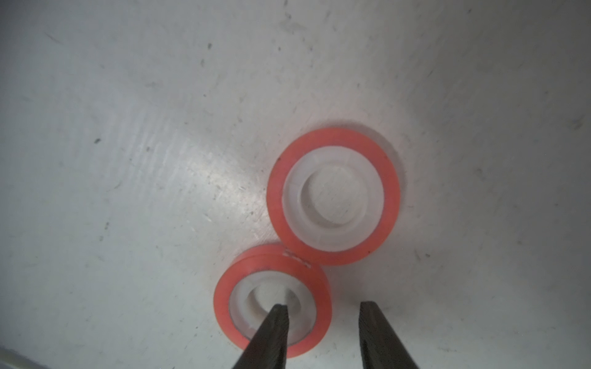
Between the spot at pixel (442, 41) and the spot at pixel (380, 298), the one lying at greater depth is the spot at pixel (380, 298).
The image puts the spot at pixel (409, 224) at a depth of 0.09 meters.
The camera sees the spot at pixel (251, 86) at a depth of 0.08 meters.
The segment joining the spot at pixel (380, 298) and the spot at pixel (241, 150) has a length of 0.09 meters.
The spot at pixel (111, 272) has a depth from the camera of 0.10 meters.
